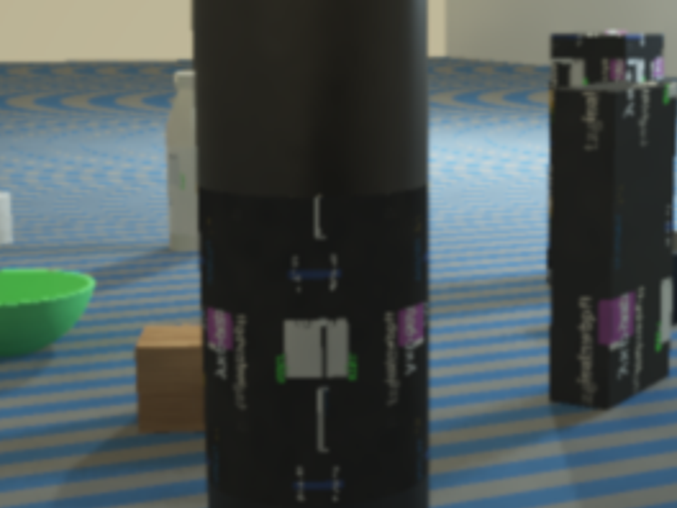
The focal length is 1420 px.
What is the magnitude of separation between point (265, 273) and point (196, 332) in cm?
27.2

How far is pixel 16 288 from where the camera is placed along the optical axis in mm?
998

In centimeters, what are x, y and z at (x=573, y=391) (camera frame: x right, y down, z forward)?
(13.1, 7.7, 78.8)

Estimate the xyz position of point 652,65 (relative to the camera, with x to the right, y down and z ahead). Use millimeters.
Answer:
(248, -149, 1107)

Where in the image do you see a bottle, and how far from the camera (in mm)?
(311, 211), 506 mm

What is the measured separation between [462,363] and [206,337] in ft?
1.22

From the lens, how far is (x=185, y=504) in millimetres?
649

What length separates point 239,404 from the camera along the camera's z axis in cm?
52.9

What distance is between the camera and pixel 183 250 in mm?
1303

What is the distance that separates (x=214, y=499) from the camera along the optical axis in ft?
1.81

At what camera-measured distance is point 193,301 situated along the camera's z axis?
42.78 inches

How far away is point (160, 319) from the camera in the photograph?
102.7 cm

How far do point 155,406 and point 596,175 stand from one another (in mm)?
264

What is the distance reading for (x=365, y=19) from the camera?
0.50 m

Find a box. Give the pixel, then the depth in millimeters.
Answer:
(611,239), 760 millimeters
